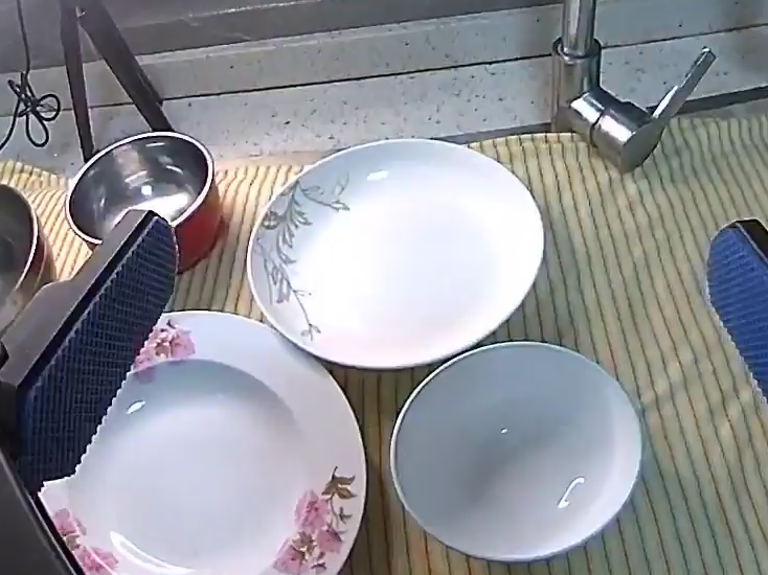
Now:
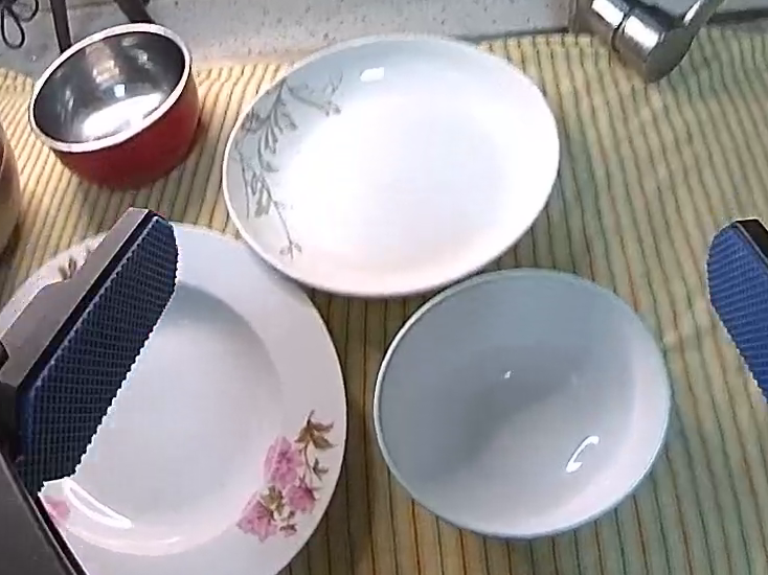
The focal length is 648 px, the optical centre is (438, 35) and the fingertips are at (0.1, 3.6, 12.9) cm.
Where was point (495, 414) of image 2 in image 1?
[495, 463]
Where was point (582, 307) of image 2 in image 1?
[568, 373]
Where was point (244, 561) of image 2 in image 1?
out of view
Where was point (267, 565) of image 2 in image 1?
out of view
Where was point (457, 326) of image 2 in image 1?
[459, 390]
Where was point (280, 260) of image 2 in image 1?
[302, 340]
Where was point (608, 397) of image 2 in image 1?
[593, 446]
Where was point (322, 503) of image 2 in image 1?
[347, 545]
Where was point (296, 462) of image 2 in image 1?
[323, 510]
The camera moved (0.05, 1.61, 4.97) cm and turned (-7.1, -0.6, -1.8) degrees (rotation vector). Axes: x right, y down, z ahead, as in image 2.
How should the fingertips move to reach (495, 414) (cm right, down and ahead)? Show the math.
Same point in image 1: (495, 463)
Lens distortion: too large to triangulate
Depth by eye ~ 24.2 cm
Right of the camera ~ 2.4 cm
Down from the camera ~ 16.2 cm
Offset = (right, down, depth) - fingertips = (2.4, 16.2, 24.2) - (0.1, 3.6, 12.9) = (2.3, 12.6, 11.3) cm
Between the fingers? no
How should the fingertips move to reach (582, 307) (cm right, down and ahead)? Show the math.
Same point in image 1: (568, 373)
Lens distortion: too large to triangulate
Depth by eye ~ 24.0 cm
Right of the camera ~ 5.8 cm
Down from the camera ~ 11.0 cm
Offset = (right, down, depth) - fingertips = (5.8, 11.0, 24.0) - (0.1, 3.6, 12.9) = (5.7, 7.4, 11.1) cm
Between the fingers? no
